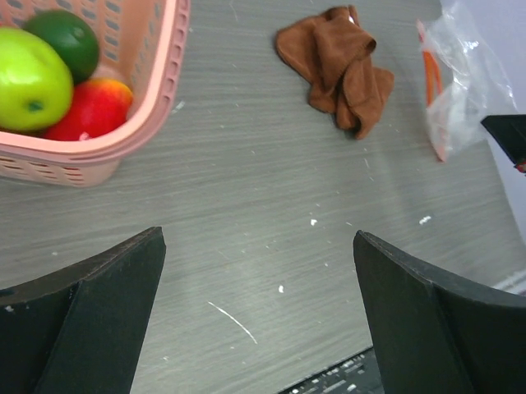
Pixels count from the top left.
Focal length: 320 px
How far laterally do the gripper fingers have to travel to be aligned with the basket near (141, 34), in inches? 4.7 to the left
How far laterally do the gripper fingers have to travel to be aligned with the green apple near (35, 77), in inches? 6.8 to the left
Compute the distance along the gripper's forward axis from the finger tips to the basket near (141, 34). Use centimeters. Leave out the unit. 24.1
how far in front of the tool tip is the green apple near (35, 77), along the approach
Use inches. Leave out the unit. 5.7
